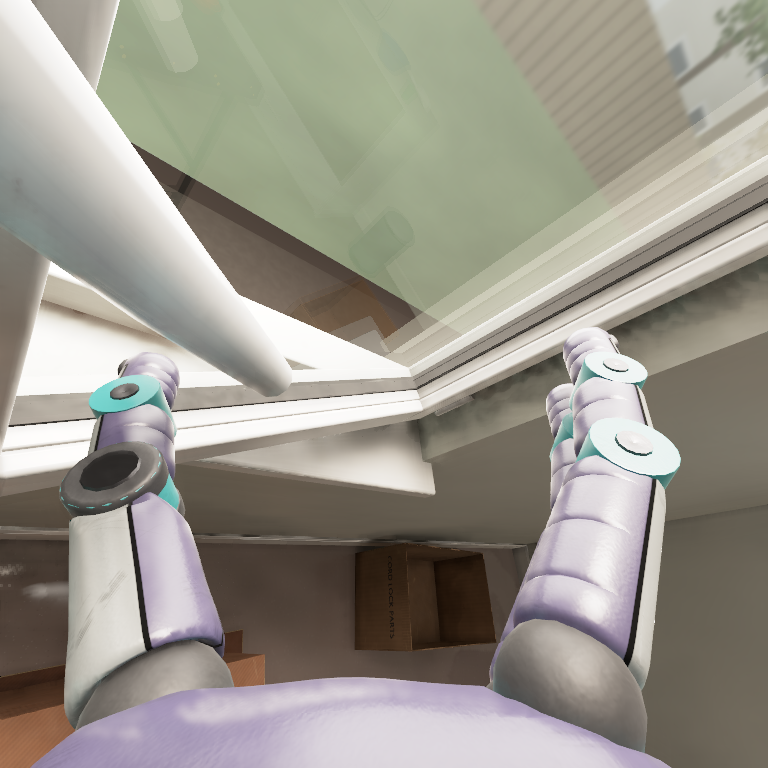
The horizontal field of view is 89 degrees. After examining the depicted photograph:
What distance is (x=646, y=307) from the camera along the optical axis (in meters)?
0.454

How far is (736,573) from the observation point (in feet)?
5.648

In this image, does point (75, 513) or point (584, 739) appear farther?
point (75, 513)

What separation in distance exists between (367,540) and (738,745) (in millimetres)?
1707

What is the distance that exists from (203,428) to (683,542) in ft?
7.603

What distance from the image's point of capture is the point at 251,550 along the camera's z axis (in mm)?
1373

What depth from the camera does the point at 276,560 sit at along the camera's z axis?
1.419 m

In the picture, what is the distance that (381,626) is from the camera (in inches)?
56.21

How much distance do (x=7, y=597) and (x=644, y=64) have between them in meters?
2.934

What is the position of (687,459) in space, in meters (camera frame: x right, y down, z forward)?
(0.690, 0.172, 0.892)

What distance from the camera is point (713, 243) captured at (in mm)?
393

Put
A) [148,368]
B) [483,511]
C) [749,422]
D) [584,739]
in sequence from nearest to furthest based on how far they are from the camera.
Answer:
[584,739] < [148,368] < [749,422] < [483,511]

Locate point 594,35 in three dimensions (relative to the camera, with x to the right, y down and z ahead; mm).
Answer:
(877, -1452, 1635)

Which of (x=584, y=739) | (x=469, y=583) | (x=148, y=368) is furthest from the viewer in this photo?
(x=469, y=583)

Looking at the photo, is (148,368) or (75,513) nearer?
(75,513)

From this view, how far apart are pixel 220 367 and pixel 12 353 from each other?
0.352ft

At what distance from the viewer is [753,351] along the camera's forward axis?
463 millimetres

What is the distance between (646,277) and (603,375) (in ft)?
1.419

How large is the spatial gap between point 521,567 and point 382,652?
3.904 feet

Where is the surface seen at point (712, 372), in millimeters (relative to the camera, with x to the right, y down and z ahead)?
(421, -15, 503)

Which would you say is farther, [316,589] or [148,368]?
[316,589]

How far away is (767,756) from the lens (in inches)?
59.94

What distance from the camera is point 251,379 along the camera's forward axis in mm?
109
